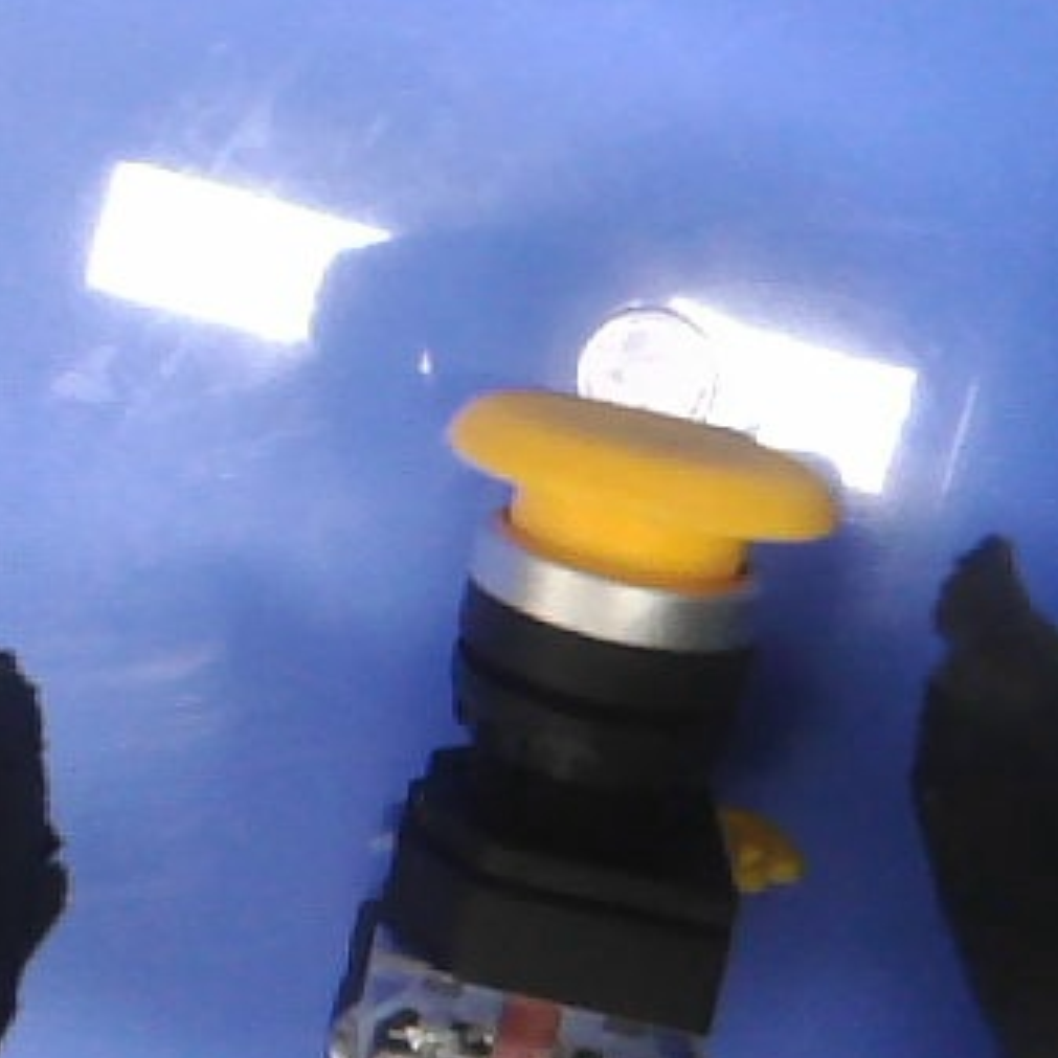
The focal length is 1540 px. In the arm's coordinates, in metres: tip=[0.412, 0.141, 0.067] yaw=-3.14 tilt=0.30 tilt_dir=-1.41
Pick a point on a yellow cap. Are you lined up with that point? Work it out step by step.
Yellow cap: pixel (642, 497)
Spot straight below the gripper: (481, 729)
Offset right in the picture ≈ 0.013 m
Offset up in the picture ≈ 0.023 m
Picture right, in the arm's axes = (cos(yaw), sin(yaw)) = (cos(-3.14), sin(-3.14)) = (-1.000, -0.002)
Picture up, in the arm's axes = (-sin(yaw), cos(yaw)) = (0.002, -1.000)
Move = offset right × picture right + offset up × picture up = 0.013 × (-1.000, -0.002) + 0.023 × (0.002, -1.000) = (-0.013, -0.023) m
New position = tip + move = (0.412, 0.141) + (-0.013, -0.023) = (0.399, 0.118) m
Distance to move = √((-0.013)² + (-0.023)²) = 0.026 m
Lined up (within 0.02 m)? 0.026 ≥ 0.02, so no
